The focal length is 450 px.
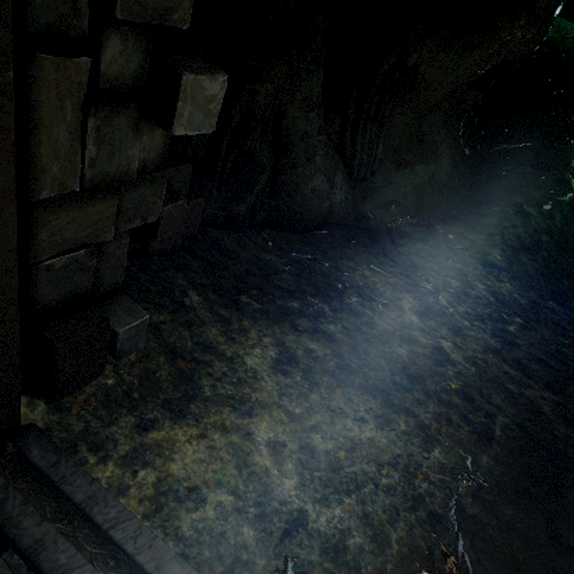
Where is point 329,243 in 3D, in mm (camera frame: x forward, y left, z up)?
(6887, -614, 625)

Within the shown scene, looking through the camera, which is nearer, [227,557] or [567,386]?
[227,557]

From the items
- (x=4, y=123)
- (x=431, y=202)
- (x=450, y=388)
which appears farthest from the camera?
(x=431, y=202)

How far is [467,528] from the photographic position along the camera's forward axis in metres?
3.09

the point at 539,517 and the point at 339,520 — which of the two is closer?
the point at 339,520

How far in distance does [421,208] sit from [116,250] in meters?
7.36

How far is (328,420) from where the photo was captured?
349 centimetres

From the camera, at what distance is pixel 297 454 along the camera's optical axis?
122 inches

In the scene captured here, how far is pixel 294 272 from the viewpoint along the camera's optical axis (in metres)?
5.51

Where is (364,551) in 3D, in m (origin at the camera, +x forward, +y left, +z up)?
(2.67, -0.48, -1.66)

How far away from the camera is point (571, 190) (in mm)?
10471

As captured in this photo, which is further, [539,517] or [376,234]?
[376,234]

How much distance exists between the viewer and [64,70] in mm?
1931

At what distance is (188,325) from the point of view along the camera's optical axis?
376 cm

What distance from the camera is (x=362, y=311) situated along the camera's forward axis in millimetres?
5221

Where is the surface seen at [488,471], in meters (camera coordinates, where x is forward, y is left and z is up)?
(3.65, -1.65, -1.53)

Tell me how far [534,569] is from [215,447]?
7.73 ft

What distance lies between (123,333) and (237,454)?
3.73 feet

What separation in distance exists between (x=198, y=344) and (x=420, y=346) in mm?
2557

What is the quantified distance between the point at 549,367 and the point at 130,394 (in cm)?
500

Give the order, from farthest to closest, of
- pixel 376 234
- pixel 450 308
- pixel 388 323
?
pixel 376 234
pixel 450 308
pixel 388 323

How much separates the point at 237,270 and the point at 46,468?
119 inches

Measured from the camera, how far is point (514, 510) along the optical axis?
11.1 ft
